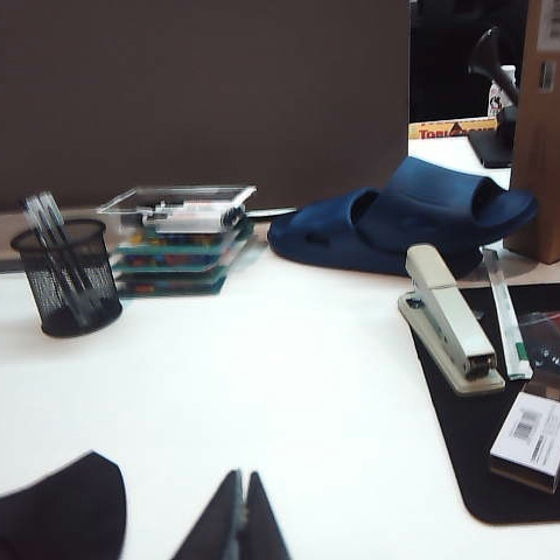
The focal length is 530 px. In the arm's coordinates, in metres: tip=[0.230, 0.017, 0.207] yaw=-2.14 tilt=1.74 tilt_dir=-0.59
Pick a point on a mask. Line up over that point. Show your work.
Mask: pixel (47, 513)
Where the gripper would land: below the picture
Gap right in the picture ≈ -0.167 m
Gap up in the picture ≈ 0.179 m
Picture right, in the arm's axes = (cos(yaw), sin(yaw)) = (cos(-2.14), sin(-2.14)) = (-0.539, -0.842)
Picture up, in the arm's axes = (-sin(yaw), cos(yaw)) = (0.842, -0.539)
Move = gap right × picture right + gap up × picture up = -0.167 × (-0.539, -0.842) + 0.179 × (0.842, -0.539) = (0.241, 0.044) m
Goal = tip + move = (0.230, 0.017) + (0.241, 0.044) = (0.471, 0.061) m
Distance to move = √(0.241² + 0.044²) = 0.245 m
Lined up already (within 0.02 m)? 0.245 ≥ 0.02, so no
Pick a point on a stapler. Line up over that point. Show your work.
Stapler: pixel (449, 321)
Where the gripper would land: below the picture
Gap right in the picture ≈ 0.115 m
Gap up in the picture ≈ 0.304 m
Picture right, in the arm's axes = (cos(yaw), sin(yaw)) = (cos(-2.14), sin(-2.14)) = (-0.539, -0.842)
Picture up, in the arm's axes = (-sin(yaw), cos(yaw)) = (0.842, -0.539)
Move = gap right × picture right + gap up × picture up = 0.115 × (-0.539, -0.842) + 0.304 × (0.842, -0.539) = (0.194, -0.261) m
Goal = tip + move = (0.230, 0.017) + (0.194, -0.261) = (0.424, -0.244) m
Distance to move = √(0.194² + (-0.261)²) = 0.325 m
Lined up already (within 0.02 m)? 0.325 ≥ 0.02, so no
